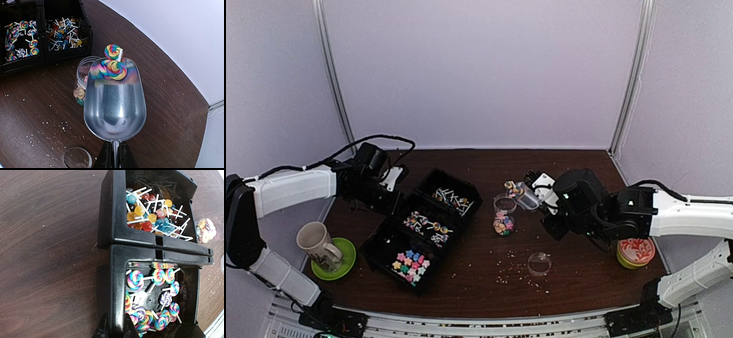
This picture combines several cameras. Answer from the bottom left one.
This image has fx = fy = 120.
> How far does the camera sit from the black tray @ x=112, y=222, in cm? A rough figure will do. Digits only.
7
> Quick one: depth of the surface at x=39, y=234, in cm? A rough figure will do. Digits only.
17
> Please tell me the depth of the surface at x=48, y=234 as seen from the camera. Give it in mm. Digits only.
177
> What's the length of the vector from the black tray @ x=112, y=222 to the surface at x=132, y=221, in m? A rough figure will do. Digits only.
0.08
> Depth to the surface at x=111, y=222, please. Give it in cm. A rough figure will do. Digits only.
7
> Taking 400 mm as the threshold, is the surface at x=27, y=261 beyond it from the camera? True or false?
False
